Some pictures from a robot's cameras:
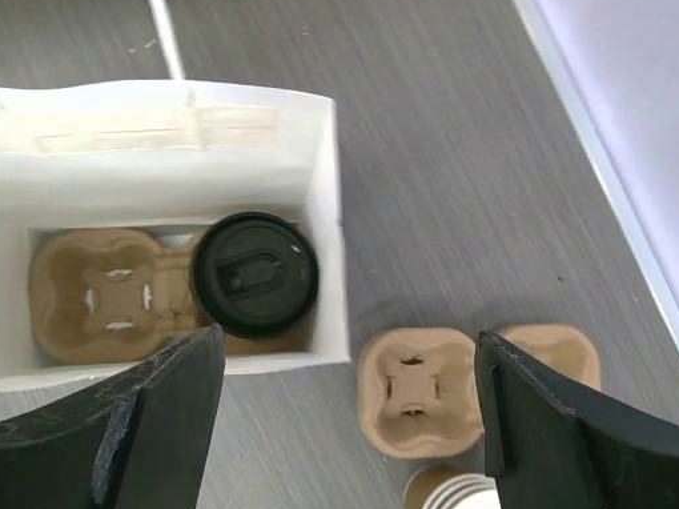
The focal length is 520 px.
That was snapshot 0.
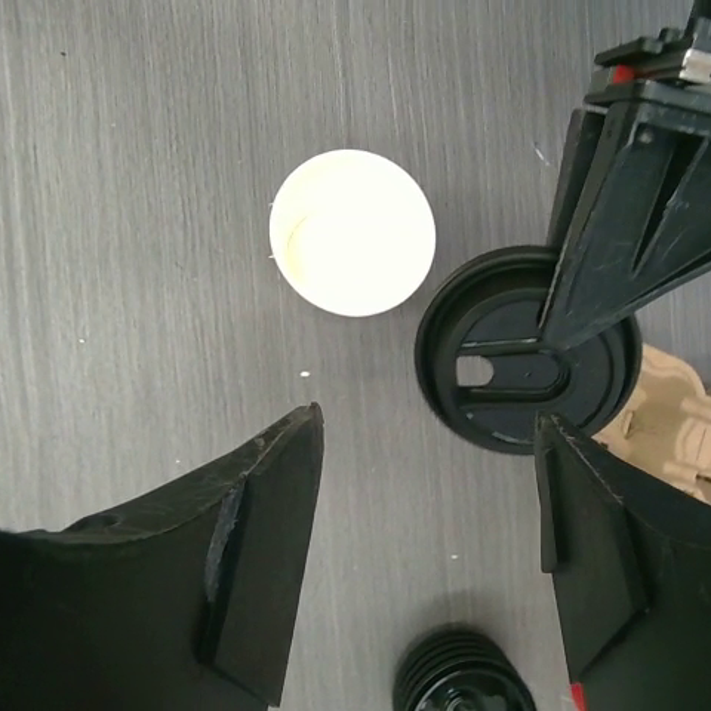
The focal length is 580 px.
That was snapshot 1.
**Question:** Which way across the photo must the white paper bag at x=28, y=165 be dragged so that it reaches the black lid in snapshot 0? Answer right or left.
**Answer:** right

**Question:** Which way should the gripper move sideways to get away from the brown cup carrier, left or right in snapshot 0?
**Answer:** left

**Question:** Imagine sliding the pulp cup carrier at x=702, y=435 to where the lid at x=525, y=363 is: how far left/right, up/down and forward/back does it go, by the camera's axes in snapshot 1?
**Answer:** left: 15.8 cm, up: 5.5 cm, back: 19.6 cm

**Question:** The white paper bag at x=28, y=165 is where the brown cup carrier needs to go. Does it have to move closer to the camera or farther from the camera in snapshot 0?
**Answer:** closer

